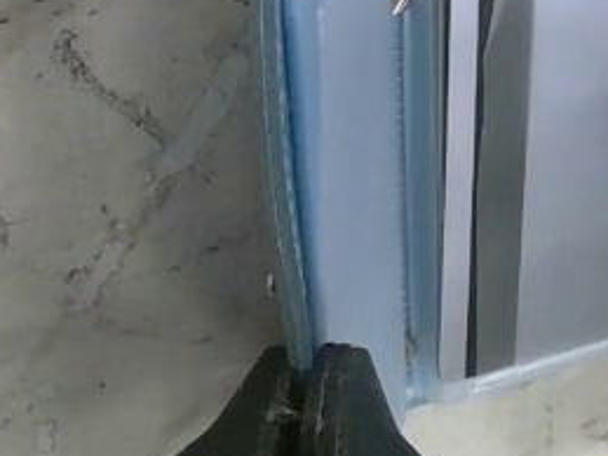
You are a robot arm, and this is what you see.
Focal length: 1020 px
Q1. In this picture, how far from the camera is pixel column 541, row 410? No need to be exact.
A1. The depth of pixel column 541, row 410 is 25 cm.

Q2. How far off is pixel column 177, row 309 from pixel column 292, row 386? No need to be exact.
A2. Between pixel column 292, row 386 and pixel column 177, row 309, the distance is 6 cm.

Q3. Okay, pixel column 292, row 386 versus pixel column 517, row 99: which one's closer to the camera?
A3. Depth-wise, of pixel column 292, row 386 and pixel column 517, row 99, the nearer is pixel column 292, row 386.

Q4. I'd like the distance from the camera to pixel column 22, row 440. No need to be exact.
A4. In camera coordinates, pixel column 22, row 440 has a depth of 18 cm.

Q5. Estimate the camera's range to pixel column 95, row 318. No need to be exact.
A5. Along the camera's viewing axis, pixel column 95, row 318 is 18 cm out.

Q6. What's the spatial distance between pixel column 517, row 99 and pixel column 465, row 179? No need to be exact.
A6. In the real scene, pixel column 517, row 99 and pixel column 465, row 179 are separated by 2 cm, point to point.

